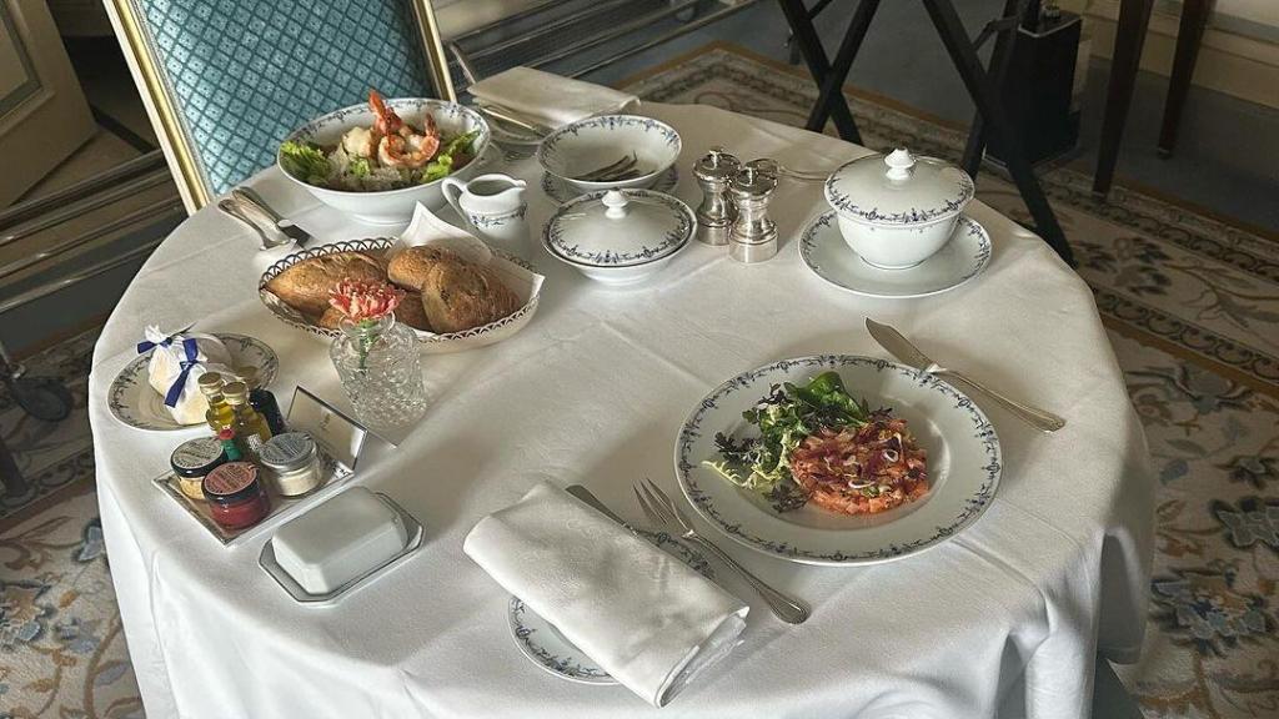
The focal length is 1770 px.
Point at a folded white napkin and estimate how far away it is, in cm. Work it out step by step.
Pixel: (608, 589)
Edge pixels: (483, 518), (720, 659)
Size in pixels = sqrt((720 - 483)^2 + (659 - 518)^2) = 276 px
Real size ≈ 21.3 cm
Distance = focal length * real size / size in pixels = 1770 * 21.3 / 276 = 136.6 cm
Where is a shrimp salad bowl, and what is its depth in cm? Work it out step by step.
Pixel: (384, 155)
Edge pixels: (281, 170), (488, 140)
Size in pixels = sqrt((488 - 281)^2 + (170 - 140)^2) = 209 px
Real size ≈ 22.4 cm
Distance = focal length * real size / size in pixels = 1770 * 22.4 / 209 = 189.7 cm
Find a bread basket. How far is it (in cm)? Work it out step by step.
Pixel: (424, 337)
Edge pixels: (260, 280), (531, 318)
Size in pixels = sqrt((531 - 260)^2 + (318 - 280)^2) = 274 px
Real size ≈ 25.8 cm
Distance = focal length * real size / size in pixels = 1770 * 25.8 / 274 = 166.7 cm
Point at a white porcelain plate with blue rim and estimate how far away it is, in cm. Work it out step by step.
Pixel: (818, 526)
Edge pixels: (676, 469), (1001, 462)
Size in pixels = sqrt((1001 - 676)^2 + (469 - 462)^2) = 325 px
Real size ≈ 26.9 cm
Distance = focal length * real size / size in pixels = 1770 * 26.9 / 325 = 146.5 cm
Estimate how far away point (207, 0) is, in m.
2.09
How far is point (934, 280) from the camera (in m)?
1.71
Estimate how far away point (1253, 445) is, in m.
2.50
